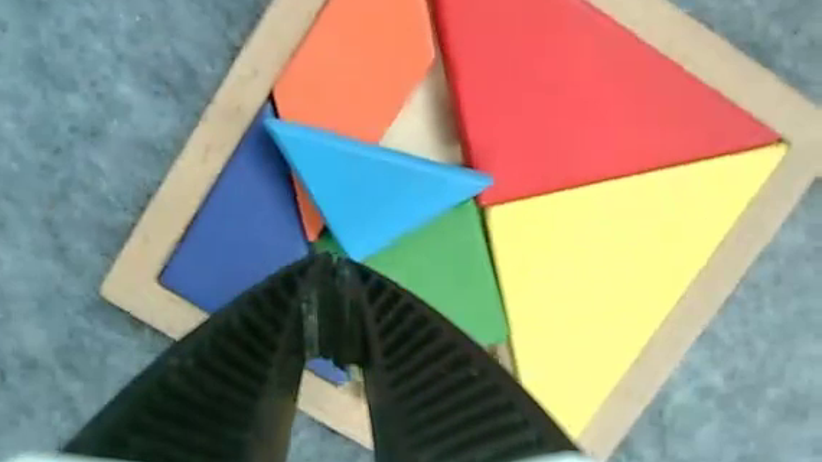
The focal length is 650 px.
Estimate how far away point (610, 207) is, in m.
0.14
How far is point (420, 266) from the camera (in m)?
0.14
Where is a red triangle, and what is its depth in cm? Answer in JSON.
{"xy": [570, 103], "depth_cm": 14.0}
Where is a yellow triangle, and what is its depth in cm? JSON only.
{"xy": [596, 262], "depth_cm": 14.6}
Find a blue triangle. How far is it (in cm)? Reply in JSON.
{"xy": [375, 194], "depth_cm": 14.0}
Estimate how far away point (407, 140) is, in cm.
14.8
